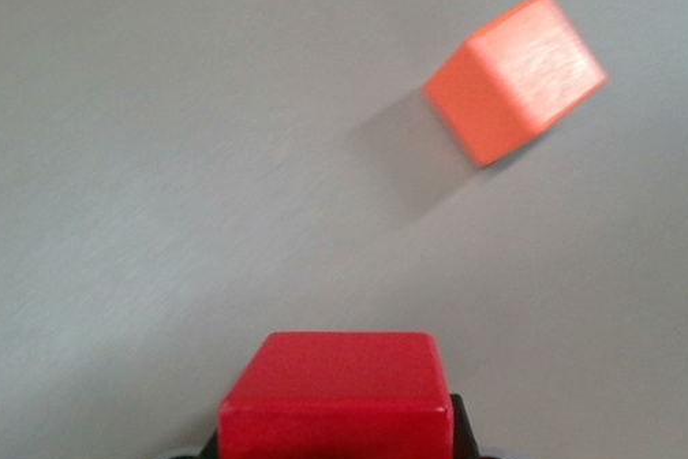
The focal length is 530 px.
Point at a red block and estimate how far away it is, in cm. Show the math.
Location: (336, 420)
Edges: (219, 437), (452, 437)
Span in pixels = 452 − 219 = 233 px
Actual span ≈ 4.9 cm
Depth = focal length × actual span ÷ span in pixels = 530 × 4.9 ÷ 233 = 11.1 cm
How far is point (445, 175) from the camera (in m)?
0.25
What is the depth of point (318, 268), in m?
0.22
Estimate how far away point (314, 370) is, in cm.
12.9
